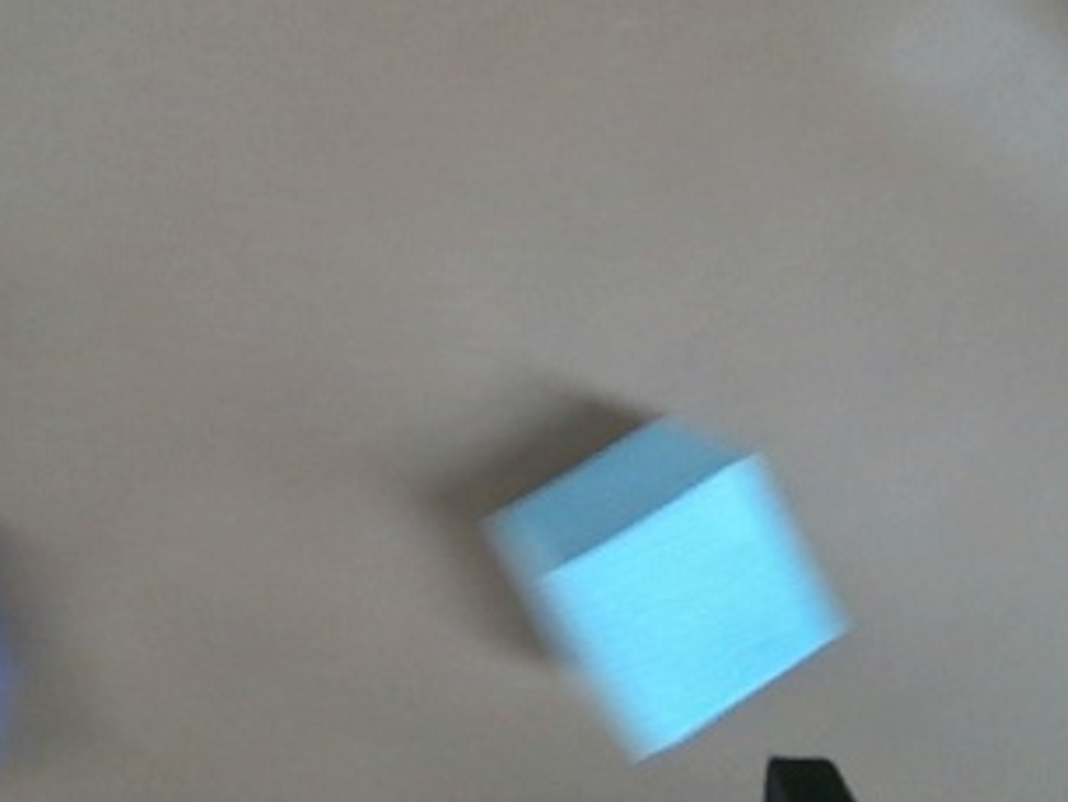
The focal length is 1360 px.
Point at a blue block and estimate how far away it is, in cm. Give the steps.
Position in the image: (660, 565)
Endpoints: (599, 457), (744, 697)
Span in pixels = sqrt((744 - 599)^2 + (697 - 457)^2) = 280 px
True span ≈ 7.8 cm
Depth = focal length * true span / span in pixels = 1360 * 7.8 / 280 = 37.9 cm
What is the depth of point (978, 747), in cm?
45.0
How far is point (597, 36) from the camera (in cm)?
39.6
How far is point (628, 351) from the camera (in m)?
0.408
